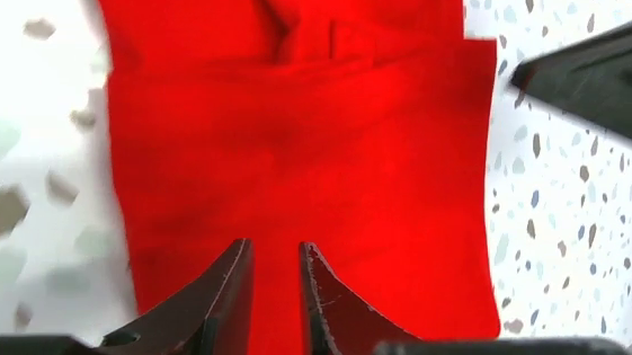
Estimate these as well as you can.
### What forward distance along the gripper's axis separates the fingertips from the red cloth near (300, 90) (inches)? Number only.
3

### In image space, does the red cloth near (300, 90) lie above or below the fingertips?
Above

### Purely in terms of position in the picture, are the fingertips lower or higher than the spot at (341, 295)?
Higher

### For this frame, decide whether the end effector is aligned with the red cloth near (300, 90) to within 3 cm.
Yes

